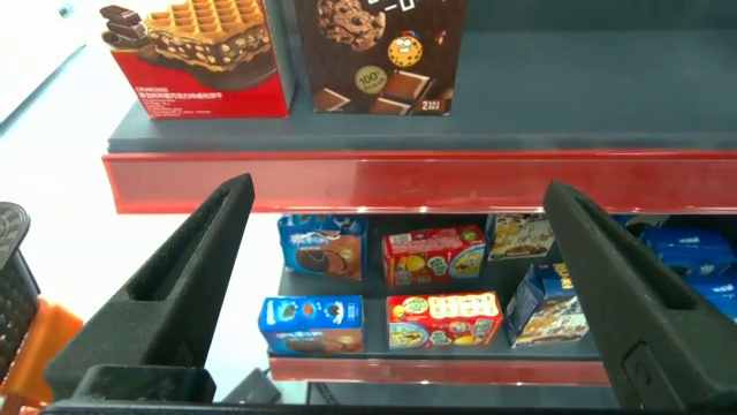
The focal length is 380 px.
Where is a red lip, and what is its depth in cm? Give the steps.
Pixel: (416, 182)
Endpoints: (419, 152), (419, 211)
Span in the image = 211 - 152 = 59 px
Real span ≈ 3.9 cm
Distance from the camera = focal length * real span / span in the image = 380 * 3.9 / 59 = 25.1 cm
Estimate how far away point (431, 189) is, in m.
0.235
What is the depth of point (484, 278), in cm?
62.6
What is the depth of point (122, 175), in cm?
23.6
